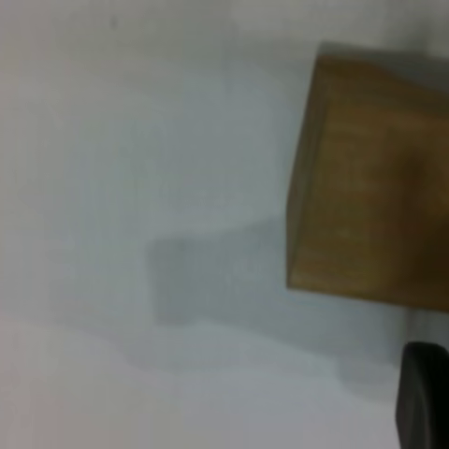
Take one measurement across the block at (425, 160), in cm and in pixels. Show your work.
Actual span ≈ 5.1 cm
Edge pixels: (404, 305), (441, 60)
Span in the image = sqrt((441 - 404)^2 + (305 - 60)^2) = 248 px
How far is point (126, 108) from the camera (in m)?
0.130
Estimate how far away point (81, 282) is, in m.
0.155
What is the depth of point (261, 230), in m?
0.142
